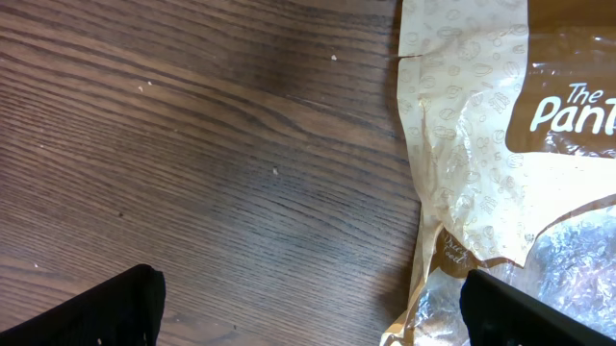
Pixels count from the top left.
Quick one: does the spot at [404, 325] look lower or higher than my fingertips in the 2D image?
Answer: The spot at [404, 325] is lower in the 2D image.
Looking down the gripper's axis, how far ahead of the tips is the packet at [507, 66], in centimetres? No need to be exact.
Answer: Around 5 centimetres forward.
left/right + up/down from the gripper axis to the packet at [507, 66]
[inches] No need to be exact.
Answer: Shift 3 inches right and 2 inches up.
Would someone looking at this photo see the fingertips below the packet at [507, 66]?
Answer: Yes.
